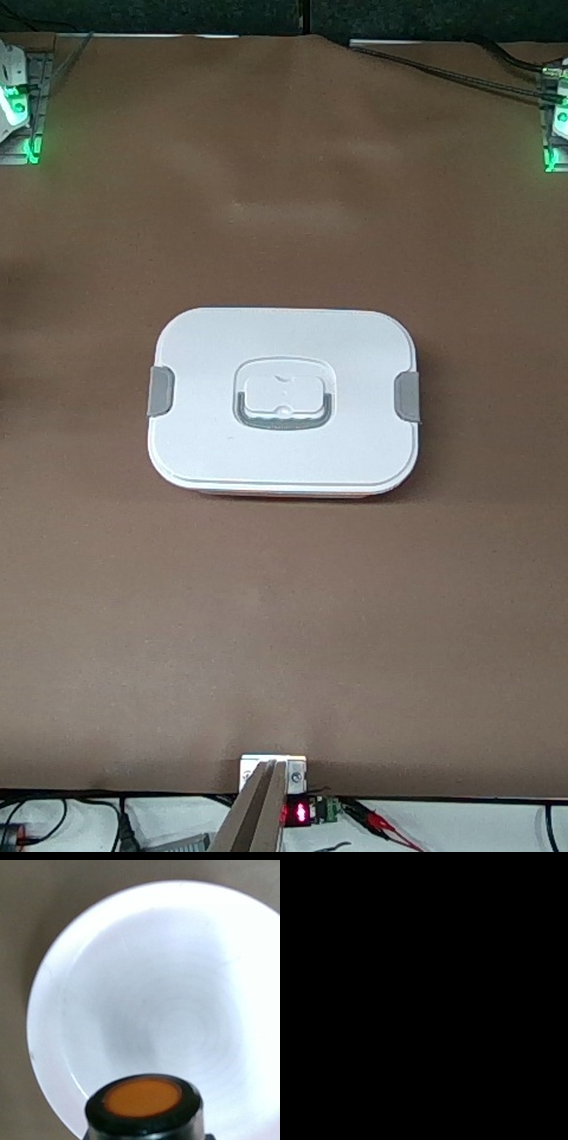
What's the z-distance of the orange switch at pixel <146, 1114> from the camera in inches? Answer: 5.1 inches from the camera.
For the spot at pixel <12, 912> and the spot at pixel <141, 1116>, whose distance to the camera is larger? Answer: Probably the spot at pixel <12, 912>.
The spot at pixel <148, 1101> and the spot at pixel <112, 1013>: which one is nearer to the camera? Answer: Closer: the spot at pixel <148, 1101>
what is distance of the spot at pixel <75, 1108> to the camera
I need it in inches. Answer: I'd estimate 11.7 inches.
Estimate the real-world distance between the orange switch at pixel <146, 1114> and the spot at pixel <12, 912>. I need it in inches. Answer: 7.5 inches or so.
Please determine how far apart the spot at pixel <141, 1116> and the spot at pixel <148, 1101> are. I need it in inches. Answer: 0.3 inches
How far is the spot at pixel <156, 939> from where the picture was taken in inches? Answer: Close to 10.5 inches.
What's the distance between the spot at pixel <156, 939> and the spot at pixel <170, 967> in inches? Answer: The distance is about 0.7 inches.
